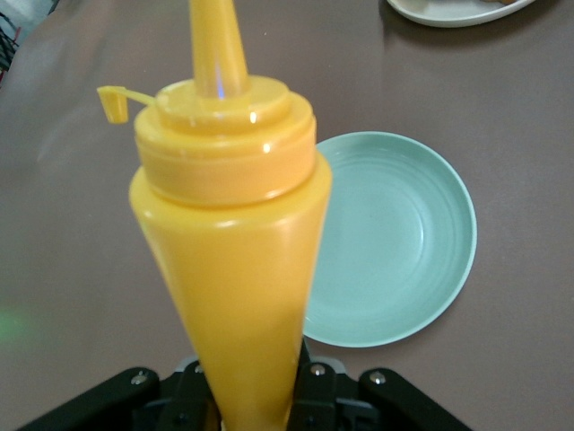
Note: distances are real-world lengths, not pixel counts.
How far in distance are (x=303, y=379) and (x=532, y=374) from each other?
224 millimetres

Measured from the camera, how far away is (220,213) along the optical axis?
0.061 metres

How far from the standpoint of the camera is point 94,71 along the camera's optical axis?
620mm

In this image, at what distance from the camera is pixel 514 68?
330 millimetres

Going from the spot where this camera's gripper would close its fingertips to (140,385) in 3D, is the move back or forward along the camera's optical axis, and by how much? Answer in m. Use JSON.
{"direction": "back", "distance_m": 0.056}

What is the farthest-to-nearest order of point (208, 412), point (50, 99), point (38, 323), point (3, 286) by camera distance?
point (50, 99) > point (3, 286) > point (38, 323) > point (208, 412)

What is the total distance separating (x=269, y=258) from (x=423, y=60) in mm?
383

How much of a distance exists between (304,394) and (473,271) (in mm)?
234

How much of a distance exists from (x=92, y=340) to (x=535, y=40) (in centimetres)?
57.3

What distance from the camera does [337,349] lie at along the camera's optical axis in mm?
302

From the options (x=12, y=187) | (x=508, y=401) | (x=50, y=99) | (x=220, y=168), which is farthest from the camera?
(x=50, y=99)

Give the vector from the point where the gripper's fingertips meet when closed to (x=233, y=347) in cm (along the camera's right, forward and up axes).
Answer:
(-0.2, -8.2, 2.9)

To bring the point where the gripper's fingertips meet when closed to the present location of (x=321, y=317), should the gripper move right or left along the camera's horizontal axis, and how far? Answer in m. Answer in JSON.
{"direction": "right", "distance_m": 0.039}

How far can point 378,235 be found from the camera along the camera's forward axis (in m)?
0.317

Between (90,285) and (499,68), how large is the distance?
0.527 m

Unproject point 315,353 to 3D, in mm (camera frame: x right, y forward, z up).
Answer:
(23, 309, -121)

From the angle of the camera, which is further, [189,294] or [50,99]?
[50,99]

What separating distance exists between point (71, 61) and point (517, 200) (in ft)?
2.542

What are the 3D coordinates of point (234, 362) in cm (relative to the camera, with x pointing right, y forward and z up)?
(-1.4, 8.6, -3.6)

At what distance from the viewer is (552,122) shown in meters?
0.300

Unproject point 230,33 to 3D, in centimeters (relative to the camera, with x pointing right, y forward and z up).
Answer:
(-1.0, 6.1, 3.2)

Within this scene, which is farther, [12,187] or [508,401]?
[12,187]

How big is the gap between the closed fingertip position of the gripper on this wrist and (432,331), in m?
0.175

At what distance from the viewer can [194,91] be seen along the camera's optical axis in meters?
0.065

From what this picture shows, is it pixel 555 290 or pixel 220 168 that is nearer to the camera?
pixel 220 168

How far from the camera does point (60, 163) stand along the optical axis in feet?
1.837

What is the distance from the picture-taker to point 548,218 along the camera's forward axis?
0.905ft
